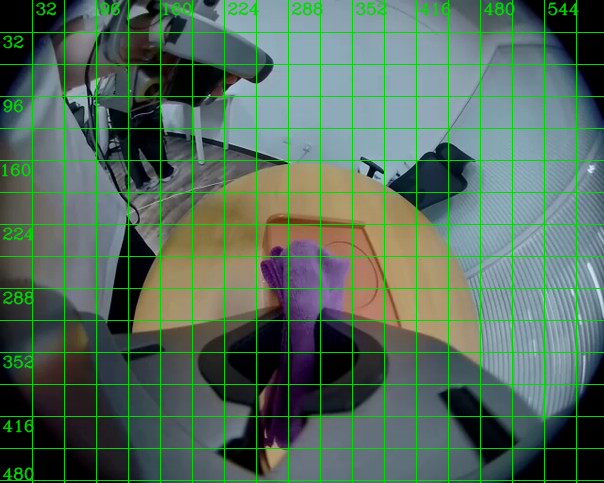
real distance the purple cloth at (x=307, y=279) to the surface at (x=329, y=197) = 30.8 centimetres
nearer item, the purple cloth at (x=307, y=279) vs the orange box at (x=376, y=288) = the purple cloth
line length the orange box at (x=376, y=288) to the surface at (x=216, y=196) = 31.2 centimetres
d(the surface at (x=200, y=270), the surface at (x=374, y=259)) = 24.5 centimetres
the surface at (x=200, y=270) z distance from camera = 17.6 centimetres
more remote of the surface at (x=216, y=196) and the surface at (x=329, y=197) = the surface at (x=329, y=197)
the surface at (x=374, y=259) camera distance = 18.5 centimetres
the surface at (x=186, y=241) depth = 18.9 centimetres
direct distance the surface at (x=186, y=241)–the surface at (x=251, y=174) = 22.0 centimetres
